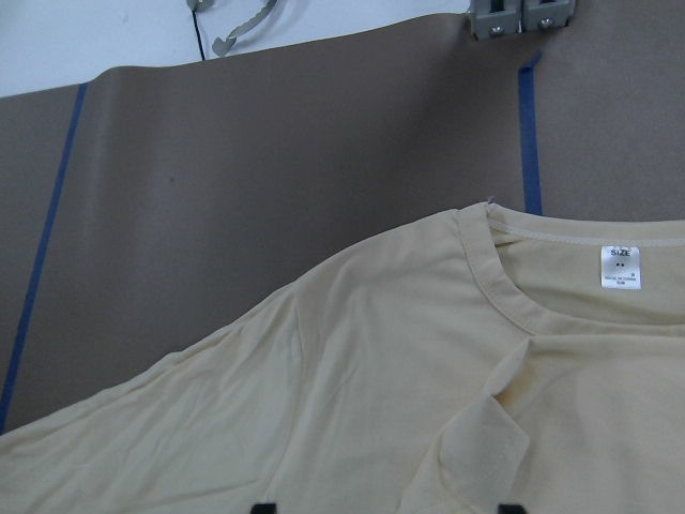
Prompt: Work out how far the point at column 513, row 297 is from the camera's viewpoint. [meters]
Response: 0.301 m

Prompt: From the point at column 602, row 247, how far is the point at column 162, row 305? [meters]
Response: 0.304 m

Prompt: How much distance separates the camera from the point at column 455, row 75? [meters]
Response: 0.363 m

